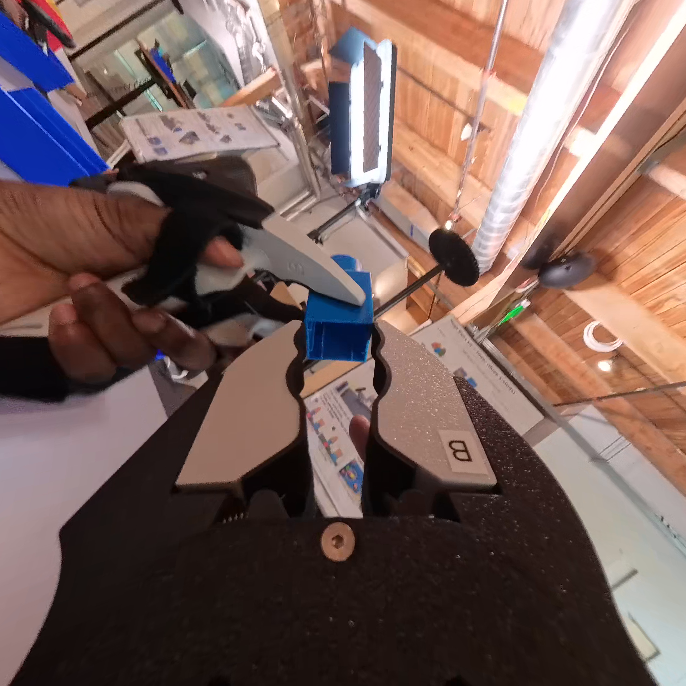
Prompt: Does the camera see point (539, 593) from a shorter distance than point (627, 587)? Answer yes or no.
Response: Yes.

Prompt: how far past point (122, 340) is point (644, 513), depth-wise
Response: The gap is 3.49 meters.

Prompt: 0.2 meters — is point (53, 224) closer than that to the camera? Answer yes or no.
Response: Yes.

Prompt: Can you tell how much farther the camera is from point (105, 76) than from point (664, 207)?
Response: Something like 2.15 meters.

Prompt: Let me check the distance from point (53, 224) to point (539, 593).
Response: Looks like 0.18 meters.

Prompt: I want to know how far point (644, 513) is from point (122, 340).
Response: roughly 5.64 meters

